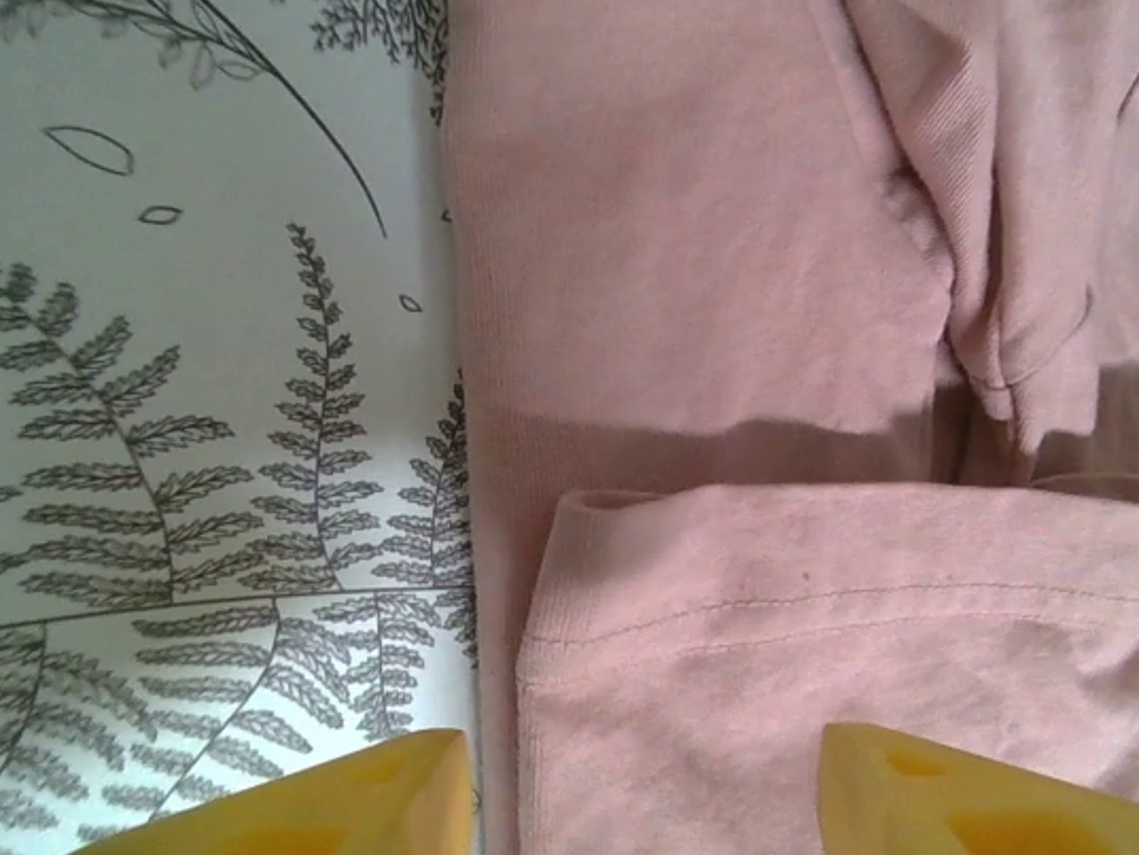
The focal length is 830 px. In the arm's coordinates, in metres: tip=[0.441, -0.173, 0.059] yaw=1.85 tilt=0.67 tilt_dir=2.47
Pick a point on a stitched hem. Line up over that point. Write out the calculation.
Stitched hem: pixel (857, 609)
Going straight down, the gripper lands at: (532, 685)
Error right in the image ≈ 0.055 m
Error up in the image ≈ 0.005 m
Image right, in the arm's axes = (cos(yaw), sin(yaw)) = (cos(1.85), sin(1.85)) = (-0.276, 0.961)
Image up, in the arm's axes = (-sin(yaw), cos(yaw)) = (-0.961, -0.276)
Move = error right * image right + error up * image up = 0.055 * (-0.276, 0.961) + 0.005 * (-0.961, -0.276) = (-0.020, 0.051) m
New position = tip + move = (0.441, -0.173) + (-0.020, 0.051) = (0.421, -0.122) m
Distance to move = sqrt((-0.020)^2 + 0.051^2) = 0.055 m
Already lined up (within 0.02 m)? 0.055 >= 0.02, so no
